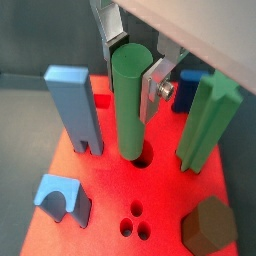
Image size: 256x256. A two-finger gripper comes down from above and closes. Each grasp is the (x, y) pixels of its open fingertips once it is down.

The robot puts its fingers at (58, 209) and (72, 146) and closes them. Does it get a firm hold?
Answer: No

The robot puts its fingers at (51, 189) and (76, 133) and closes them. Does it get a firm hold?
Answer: No

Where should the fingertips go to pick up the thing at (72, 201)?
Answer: [[61, 231], [74, 178]]

